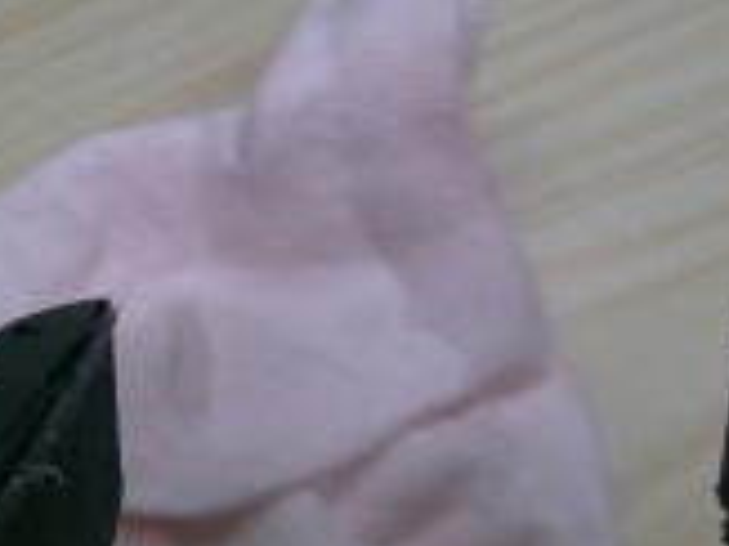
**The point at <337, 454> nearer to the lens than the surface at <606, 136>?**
yep

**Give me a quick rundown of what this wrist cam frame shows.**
A crumpled pale pink cloth fills most of the view, lying on a light wood-grain surface. A dark gripper finger pokes in at the lower left, and a sliver of something dark shows at the right edge. The image is fairly blurry.

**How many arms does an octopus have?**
Eight

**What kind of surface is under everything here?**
Light wood-grain surface

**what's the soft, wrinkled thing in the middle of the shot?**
It's a piece of pale pink cloth.

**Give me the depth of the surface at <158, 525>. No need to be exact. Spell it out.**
five inches

